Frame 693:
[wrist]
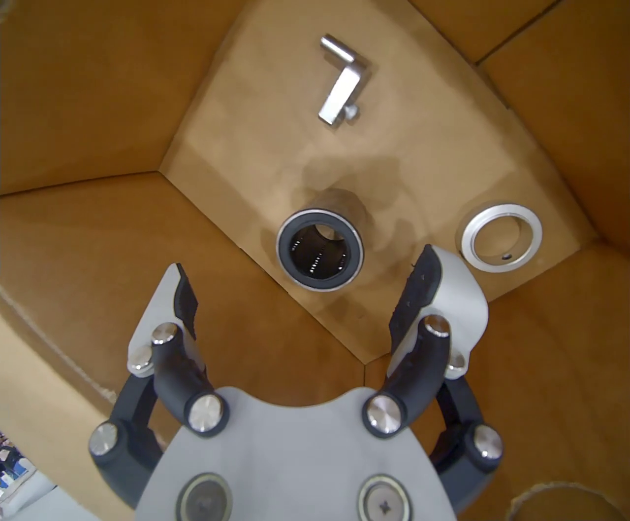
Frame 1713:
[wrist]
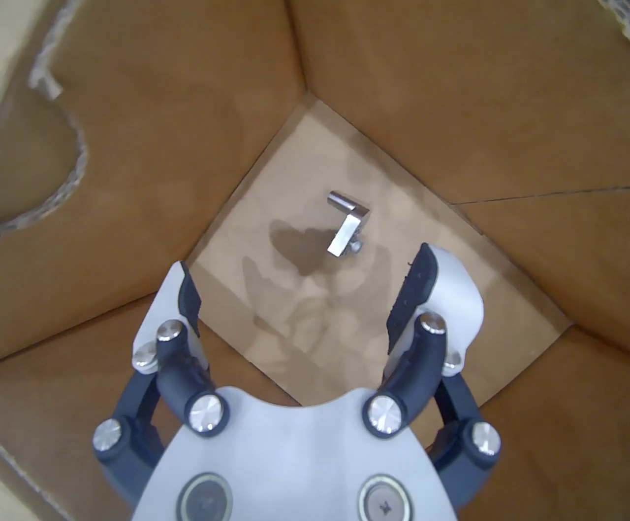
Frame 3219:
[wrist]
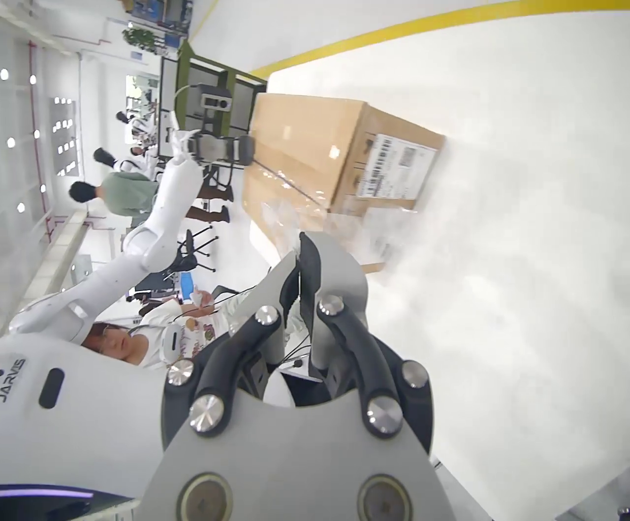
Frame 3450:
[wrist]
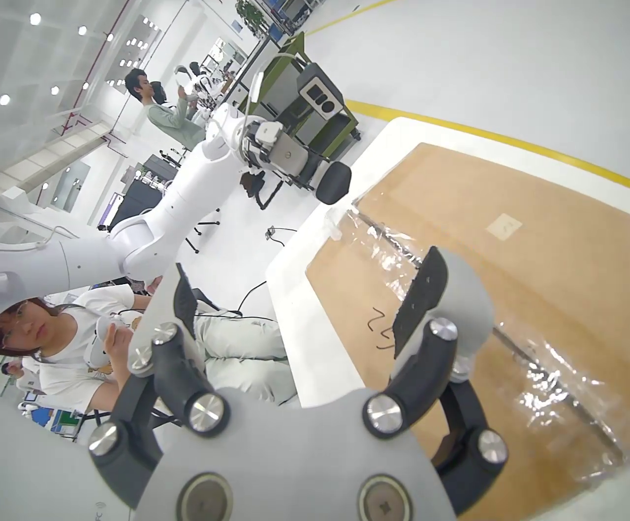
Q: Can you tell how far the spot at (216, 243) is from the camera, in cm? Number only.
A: 296.8
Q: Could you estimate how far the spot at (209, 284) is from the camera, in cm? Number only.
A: 252.8
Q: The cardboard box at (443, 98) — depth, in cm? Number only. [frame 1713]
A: 8.9
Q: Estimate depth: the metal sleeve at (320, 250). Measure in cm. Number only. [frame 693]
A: 16.8
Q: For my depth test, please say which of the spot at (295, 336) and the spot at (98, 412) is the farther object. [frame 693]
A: spot at (295, 336)
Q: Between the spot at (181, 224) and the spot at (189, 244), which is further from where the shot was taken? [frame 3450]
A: spot at (189, 244)
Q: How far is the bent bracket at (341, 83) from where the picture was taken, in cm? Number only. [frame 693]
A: 13.6
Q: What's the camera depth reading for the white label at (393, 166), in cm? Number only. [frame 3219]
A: 30.0
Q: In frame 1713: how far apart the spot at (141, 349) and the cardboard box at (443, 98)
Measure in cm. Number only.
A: 15.0
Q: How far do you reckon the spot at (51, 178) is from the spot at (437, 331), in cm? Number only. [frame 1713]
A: 13.6
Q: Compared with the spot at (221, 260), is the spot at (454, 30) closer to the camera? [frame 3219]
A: Yep.
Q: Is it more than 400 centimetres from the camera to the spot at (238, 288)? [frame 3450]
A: Nope.
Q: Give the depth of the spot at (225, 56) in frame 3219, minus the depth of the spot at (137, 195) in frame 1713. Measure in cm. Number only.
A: 298.0
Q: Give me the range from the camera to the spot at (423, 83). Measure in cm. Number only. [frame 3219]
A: 33.8
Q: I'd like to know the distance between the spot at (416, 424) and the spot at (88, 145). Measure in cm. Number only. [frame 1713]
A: 29.7
